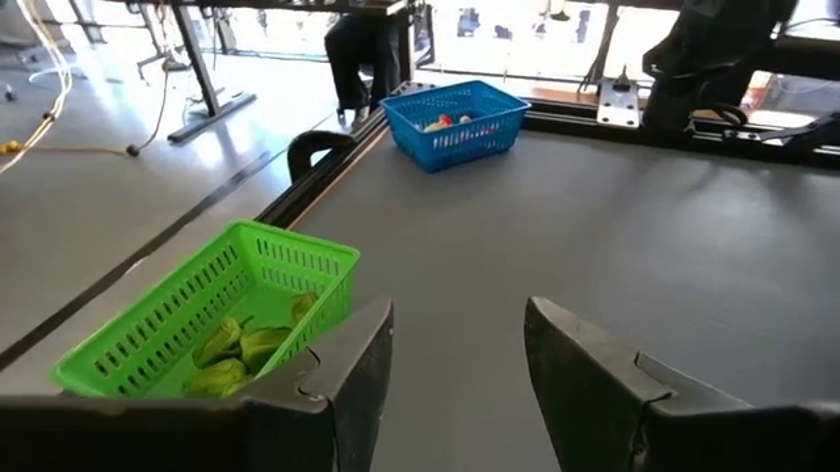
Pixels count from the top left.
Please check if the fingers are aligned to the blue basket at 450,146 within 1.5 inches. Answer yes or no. yes
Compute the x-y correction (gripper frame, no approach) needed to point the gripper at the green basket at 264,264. 5.5 inches to the left; 3.1 inches down
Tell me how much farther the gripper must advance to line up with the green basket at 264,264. 8.6 inches
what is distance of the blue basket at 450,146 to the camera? 19.1 inches
